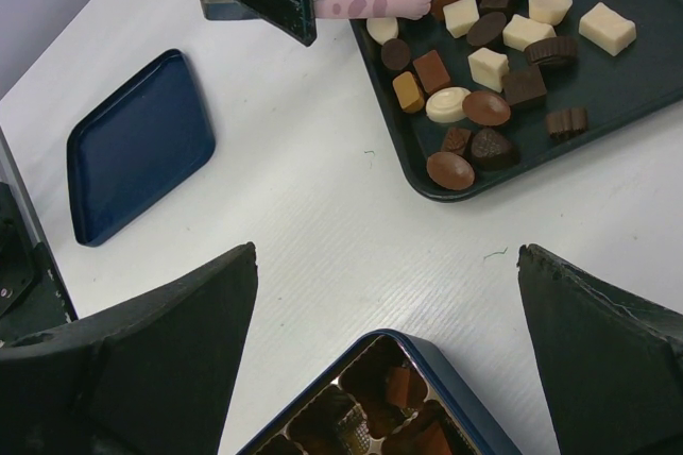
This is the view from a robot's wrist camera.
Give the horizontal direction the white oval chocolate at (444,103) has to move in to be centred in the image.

left

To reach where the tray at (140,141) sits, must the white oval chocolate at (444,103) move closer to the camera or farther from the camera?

farther

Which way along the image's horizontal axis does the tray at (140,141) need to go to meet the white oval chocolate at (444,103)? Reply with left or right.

right

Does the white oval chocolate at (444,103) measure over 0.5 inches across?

yep

